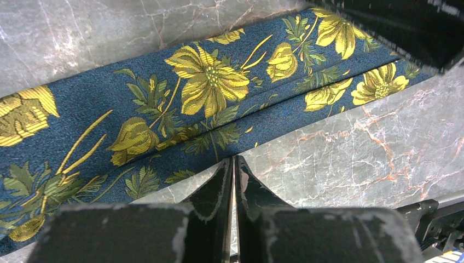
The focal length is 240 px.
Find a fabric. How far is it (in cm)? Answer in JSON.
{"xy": [113, 131], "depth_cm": 11.1}
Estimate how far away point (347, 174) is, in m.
0.200
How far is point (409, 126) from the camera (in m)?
0.210
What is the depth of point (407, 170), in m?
0.232
